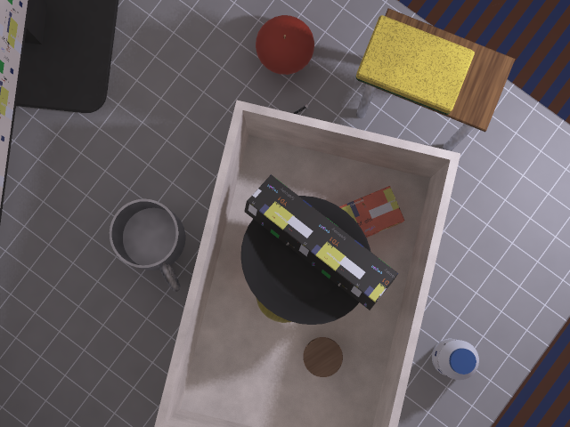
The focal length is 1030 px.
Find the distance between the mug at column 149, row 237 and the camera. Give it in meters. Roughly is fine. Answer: 1.3
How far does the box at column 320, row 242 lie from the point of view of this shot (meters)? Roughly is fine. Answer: 1.2
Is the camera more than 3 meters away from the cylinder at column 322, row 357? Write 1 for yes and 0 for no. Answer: 0
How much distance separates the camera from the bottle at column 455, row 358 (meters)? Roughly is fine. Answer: 1.2
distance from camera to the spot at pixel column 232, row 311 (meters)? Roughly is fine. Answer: 1.3
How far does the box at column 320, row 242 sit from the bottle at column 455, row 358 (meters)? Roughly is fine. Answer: 0.2
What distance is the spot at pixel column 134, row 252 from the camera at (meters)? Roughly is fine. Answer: 1.3
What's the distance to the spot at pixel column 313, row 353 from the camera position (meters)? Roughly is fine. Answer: 1.3
